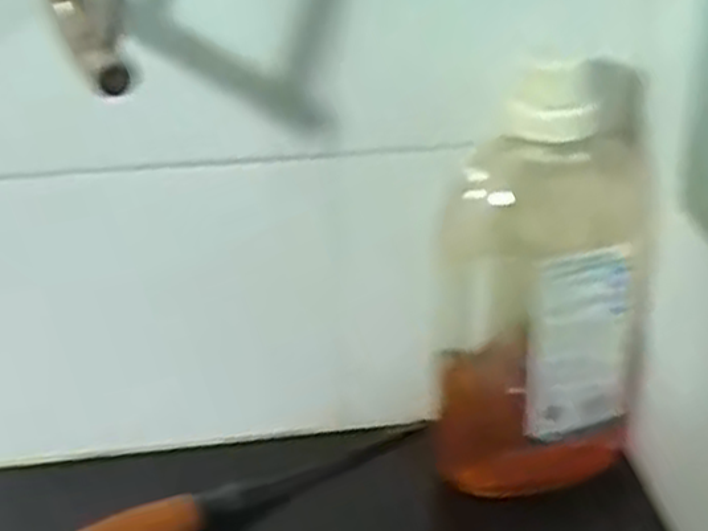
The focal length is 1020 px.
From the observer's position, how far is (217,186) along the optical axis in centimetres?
57.6

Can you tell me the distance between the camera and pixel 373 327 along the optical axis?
756mm

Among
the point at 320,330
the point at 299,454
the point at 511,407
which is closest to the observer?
the point at 511,407

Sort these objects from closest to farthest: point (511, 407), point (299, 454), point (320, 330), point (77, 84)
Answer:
point (77, 84) → point (511, 407) → point (299, 454) → point (320, 330)

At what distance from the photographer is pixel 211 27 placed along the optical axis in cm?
53.6

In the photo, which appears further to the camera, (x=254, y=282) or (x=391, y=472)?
(x=254, y=282)

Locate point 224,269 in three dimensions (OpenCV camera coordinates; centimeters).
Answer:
(-8.5, 0.3, 66.7)

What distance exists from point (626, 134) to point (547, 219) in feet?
0.252

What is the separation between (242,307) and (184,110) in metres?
0.242

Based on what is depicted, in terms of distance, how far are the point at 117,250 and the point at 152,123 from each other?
15.5cm

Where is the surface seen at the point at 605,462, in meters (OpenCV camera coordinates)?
(0.148, 0.116, 0.596)

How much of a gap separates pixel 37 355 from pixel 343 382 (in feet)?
0.755

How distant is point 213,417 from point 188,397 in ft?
0.102

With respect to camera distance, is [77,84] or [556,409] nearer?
[77,84]

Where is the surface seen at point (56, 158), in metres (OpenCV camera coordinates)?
(-0.154, -0.056, 0.533)

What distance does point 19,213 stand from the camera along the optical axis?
58.7cm

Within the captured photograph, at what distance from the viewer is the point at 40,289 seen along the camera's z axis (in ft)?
2.200

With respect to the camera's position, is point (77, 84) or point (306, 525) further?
point (306, 525)

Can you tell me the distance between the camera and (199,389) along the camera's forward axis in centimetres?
78.7

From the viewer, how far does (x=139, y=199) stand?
22.87 inches

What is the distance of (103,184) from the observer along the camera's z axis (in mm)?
562

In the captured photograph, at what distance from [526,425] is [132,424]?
0.369m

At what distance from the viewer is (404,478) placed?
59.8cm
